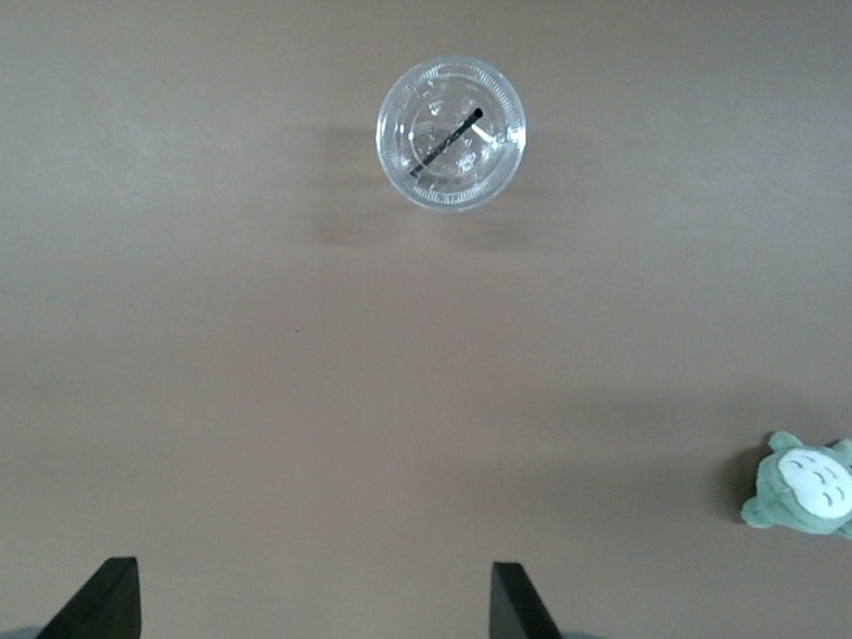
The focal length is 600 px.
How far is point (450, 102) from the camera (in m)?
0.396
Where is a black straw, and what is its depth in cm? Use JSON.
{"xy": [453, 136], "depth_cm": 39.4}
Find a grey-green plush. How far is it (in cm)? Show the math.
Position in the image: (801, 488)
Edge pixels: (795, 529), (805, 445)
Size in pixels = √((805 − 795)² + (529 − 445)²) = 85 px
Actual size ≈ 7.7 cm
Distance = focal length × actual size ÷ size in pixels = 600 × 7.7 ÷ 85 = 54.4 cm
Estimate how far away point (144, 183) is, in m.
0.548
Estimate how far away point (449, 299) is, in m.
0.557
